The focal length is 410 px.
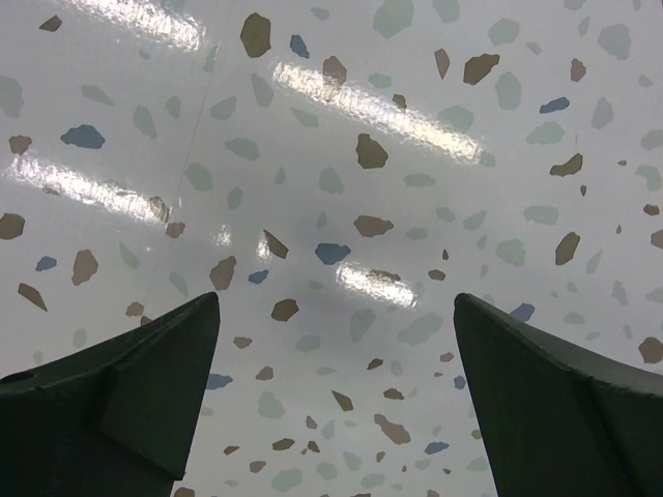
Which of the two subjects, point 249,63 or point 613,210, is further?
point 613,210

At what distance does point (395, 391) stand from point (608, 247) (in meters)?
0.153

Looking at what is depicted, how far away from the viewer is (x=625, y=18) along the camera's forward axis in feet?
0.667

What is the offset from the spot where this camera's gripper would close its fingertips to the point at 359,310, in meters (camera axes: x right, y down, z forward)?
(0.013, 0.014, 0.084)

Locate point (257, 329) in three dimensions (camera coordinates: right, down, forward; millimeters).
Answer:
(-47, 43, 232)

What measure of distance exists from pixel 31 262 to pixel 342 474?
22.1cm

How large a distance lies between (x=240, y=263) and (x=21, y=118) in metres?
0.123

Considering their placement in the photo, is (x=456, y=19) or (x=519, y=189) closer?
(x=456, y=19)

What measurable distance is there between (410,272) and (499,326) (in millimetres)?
118

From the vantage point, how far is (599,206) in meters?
0.230

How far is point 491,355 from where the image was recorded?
4.51 inches

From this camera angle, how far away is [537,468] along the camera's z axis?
0.288 ft

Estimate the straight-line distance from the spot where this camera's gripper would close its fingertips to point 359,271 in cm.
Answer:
8.0

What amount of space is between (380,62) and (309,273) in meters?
0.114

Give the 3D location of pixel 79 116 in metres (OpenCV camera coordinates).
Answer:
(-0.125, -0.066, 0.193)

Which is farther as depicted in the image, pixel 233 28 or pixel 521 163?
pixel 521 163

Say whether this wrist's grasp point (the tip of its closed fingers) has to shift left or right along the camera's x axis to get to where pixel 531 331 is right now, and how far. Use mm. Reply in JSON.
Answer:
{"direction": "right", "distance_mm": 53}

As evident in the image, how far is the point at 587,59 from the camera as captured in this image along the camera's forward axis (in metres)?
0.207

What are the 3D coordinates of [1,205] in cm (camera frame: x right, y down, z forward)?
(-16.9, -2.5, 20.1)

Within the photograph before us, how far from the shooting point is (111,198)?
8.06 inches

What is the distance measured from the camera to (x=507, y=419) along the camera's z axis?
0.340 ft

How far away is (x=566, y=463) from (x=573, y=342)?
20.5cm

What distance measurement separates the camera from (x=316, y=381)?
9.61 inches

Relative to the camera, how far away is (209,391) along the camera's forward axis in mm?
239

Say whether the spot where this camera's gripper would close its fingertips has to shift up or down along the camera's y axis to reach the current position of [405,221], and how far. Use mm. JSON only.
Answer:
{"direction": "up", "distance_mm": 36}
